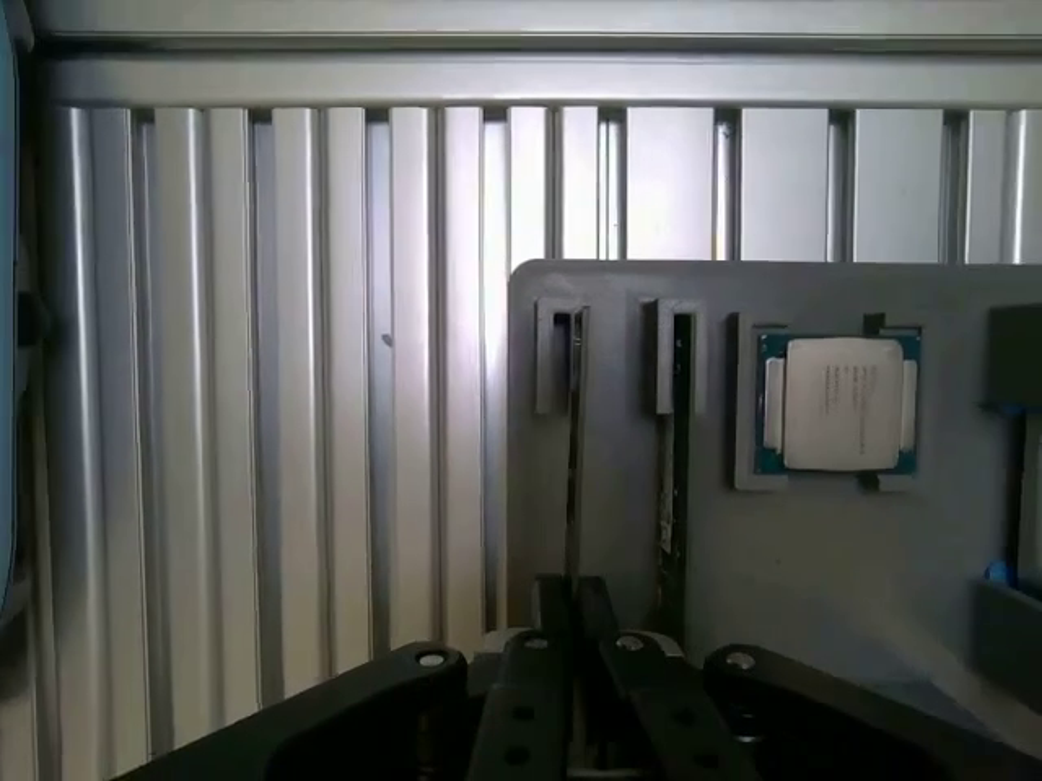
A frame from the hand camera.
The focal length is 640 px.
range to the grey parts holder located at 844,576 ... 0.219 m.
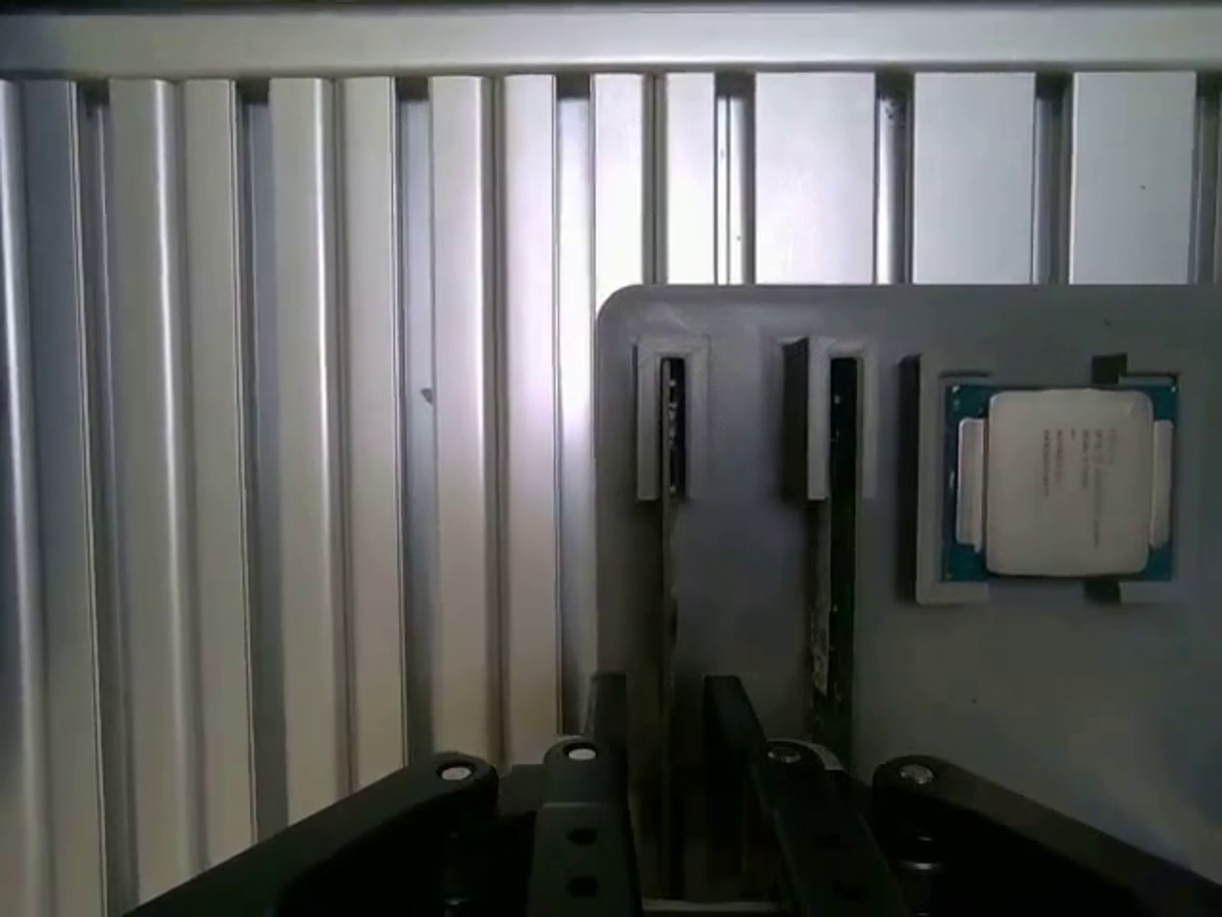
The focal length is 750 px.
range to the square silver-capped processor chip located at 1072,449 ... 0.167 m.
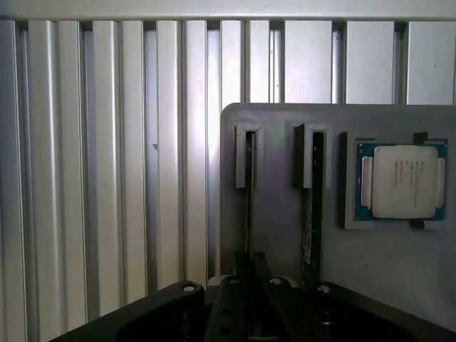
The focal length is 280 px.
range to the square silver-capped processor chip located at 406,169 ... 0.160 m.
